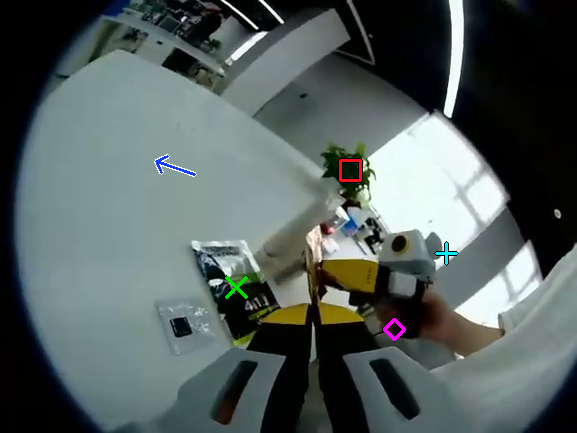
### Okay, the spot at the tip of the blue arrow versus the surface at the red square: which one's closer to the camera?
spot at the tip of the blue arrow

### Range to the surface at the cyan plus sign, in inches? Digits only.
76.3

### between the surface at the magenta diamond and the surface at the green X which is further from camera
surface at the green X

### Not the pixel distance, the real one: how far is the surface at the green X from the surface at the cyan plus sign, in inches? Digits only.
99.9

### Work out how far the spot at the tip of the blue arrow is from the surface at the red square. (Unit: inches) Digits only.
38.7

